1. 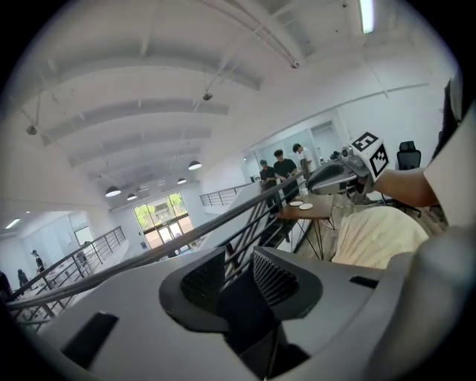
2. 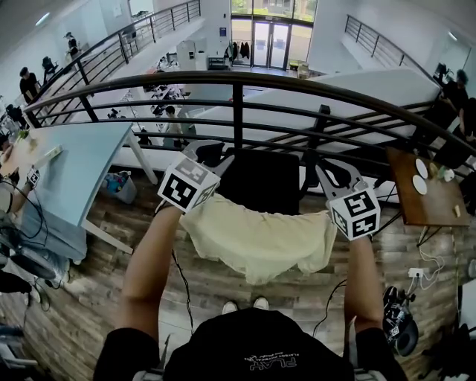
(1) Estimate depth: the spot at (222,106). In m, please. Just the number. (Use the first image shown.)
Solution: 3.44
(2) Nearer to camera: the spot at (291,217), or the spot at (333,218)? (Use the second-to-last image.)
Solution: spot at (291,217)
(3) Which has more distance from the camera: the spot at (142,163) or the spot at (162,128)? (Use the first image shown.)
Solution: spot at (142,163)
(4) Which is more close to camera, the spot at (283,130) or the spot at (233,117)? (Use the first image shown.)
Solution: spot at (283,130)
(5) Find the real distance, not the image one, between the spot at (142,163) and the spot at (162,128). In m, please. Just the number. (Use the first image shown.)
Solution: 2.20
